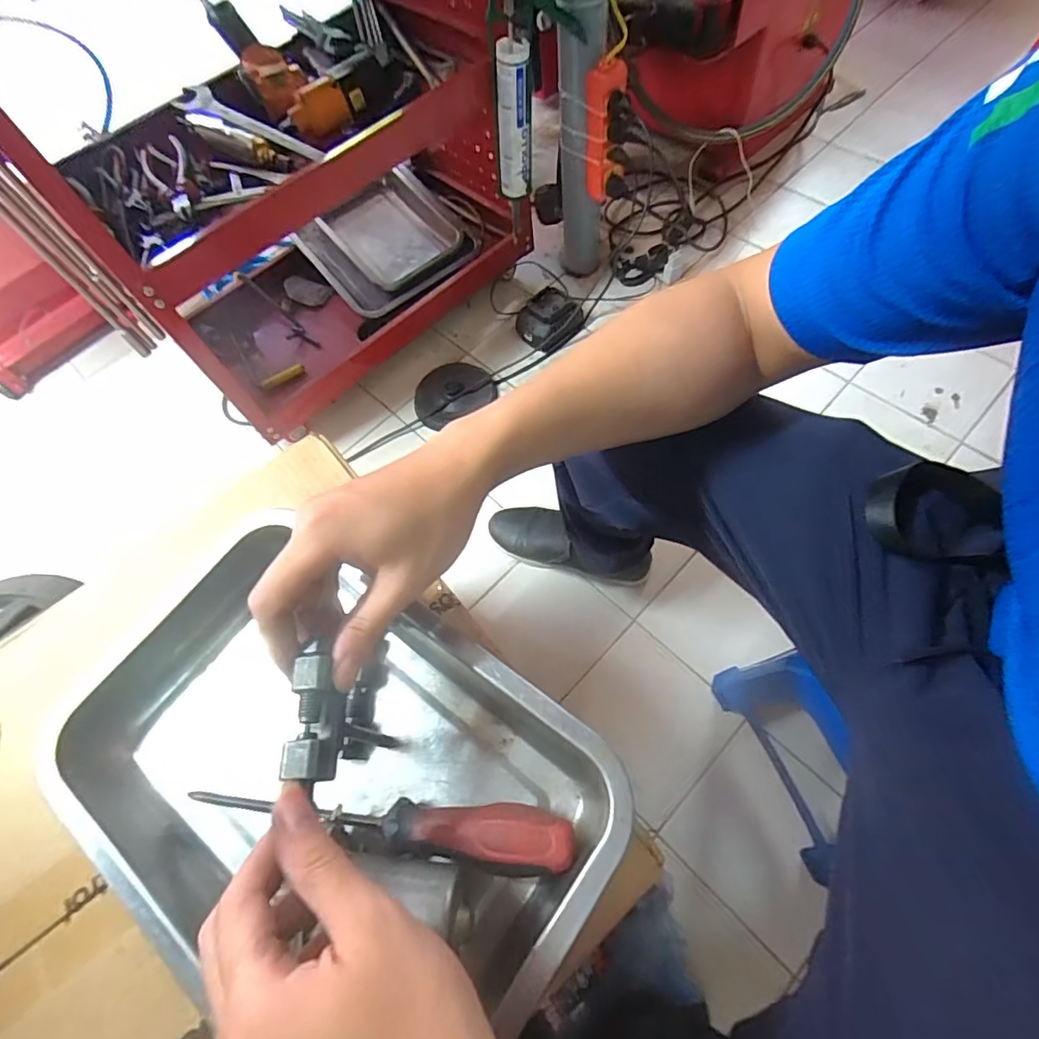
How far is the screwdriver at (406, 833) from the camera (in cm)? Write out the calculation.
Edges: (197, 801), (565, 818)
Physical span across the line of sight ≈ 21.1 cm
Span in pixels = √((565 − 197)² + (818 − 801)²) = 368 px
Focal length ≈ 540 px
Distance from the camera = focal length × physical span ÷ span in pixels = 540 × 21.1 ÷ 368 = 31.0 cm
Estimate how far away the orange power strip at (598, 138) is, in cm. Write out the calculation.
Edges: (605, 56), (605, 200)
Physical span across the line of sight ≈ 23.3 cm
Span in pixels = 200 − 56 = 144 px
Distance from the camera = focal length × physical span ÷ span in pixels = 540 × 23.3 ÷ 144 = 87.4 cm
